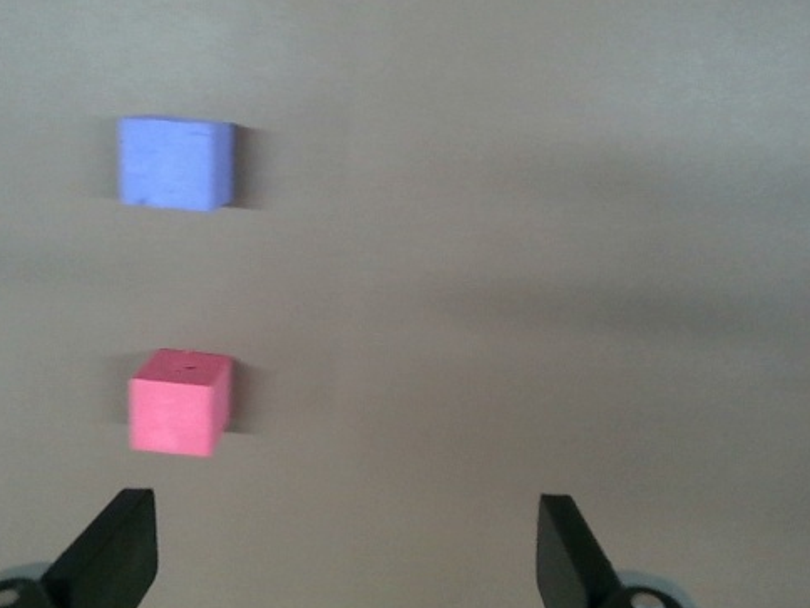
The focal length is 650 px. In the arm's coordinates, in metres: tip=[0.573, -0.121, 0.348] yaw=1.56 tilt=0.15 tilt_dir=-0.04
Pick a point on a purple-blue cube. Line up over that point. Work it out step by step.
Purple-blue cube: pixel (176, 161)
Where the gripper would land: (376, 259)
Gap right in the image ≈ -0.130 m
Gap up in the image ≈ 0.082 m
Image right, in the arm's axes = (cos(yaw), sin(yaw)) = (cos(1.56), sin(1.56)) = (0.011, 1.000)
Image up, in the arm's axes = (-sin(yaw), cos(yaw)) = (-1.000, 0.011)
Move = gap right × image right + gap up × image up = -0.130 × (0.011, 1.000) + 0.082 × (-1.000, 0.011) = (-0.083, -0.129) m
New position = tip + move = (0.573, -0.121) + (-0.083, -0.129) = (0.490, -0.250) m
Distance to move = √((-0.083)² + (-0.129)²) = 0.153 m
Lined up before the move (within 0.02 m)? 0.153 ≥ 0.02, so no
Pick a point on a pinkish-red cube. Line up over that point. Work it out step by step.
Pinkish-red cube: pixel (179, 391)
Where the gripper would land: (376, 259)
Gap right in the image ≈ -0.147 m
Gap up in the image ≈ -0.086 m
Image right, in the arm's axes = (cos(yaw), sin(yaw)) = (cos(1.56), sin(1.56)) = (0.011, 1.000)
Image up, in the arm's axes = (-sin(yaw), cos(yaw)) = (-1.000, 0.011)
Move = gap right × image right + gap up × image up = -0.147 × (0.011, 1.000) + (-0.086) × (-1.000, 0.011) = (0.084, -0.148) m
New position = tip + move = (0.573, -0.121) + (0.084, -0.148) = (0.657, -0.269) m
Distance to move = √(0.084² + (-0.148)²) = 0.170 m
Lined up before the move (within 0.02 m)? 0.170 ≥ 0.02, so no
